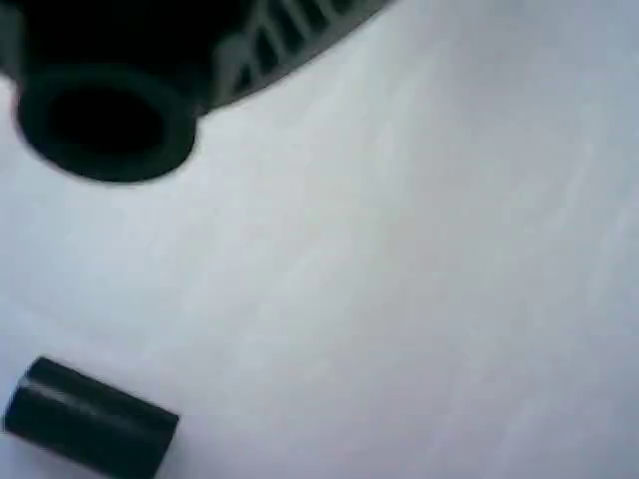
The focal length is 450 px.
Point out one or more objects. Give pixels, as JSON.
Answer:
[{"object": "black sleeve", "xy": [105, 120]}]

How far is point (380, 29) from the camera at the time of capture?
0.814ft
